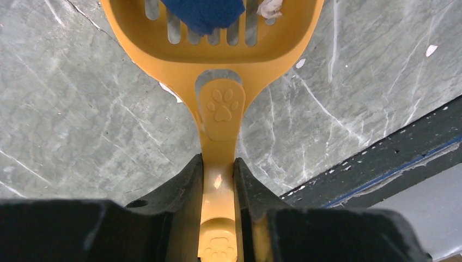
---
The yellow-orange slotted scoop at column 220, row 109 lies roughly 4.3 cm from the fingertips.
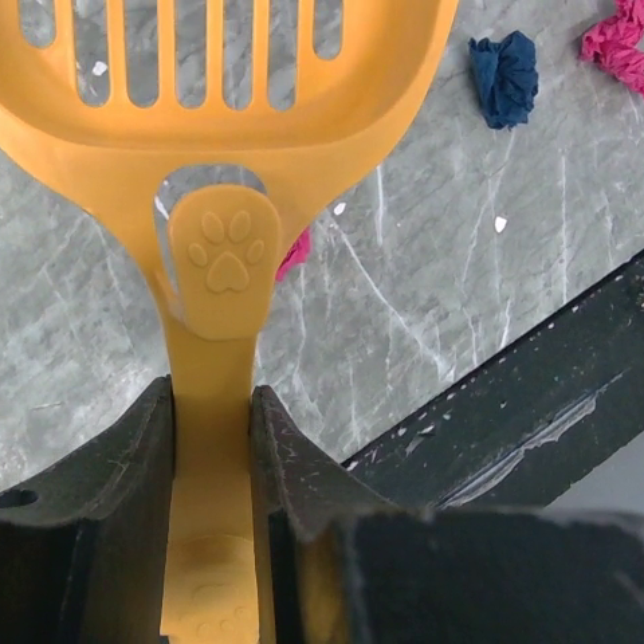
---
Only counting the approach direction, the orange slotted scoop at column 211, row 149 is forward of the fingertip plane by 2.1 cm.
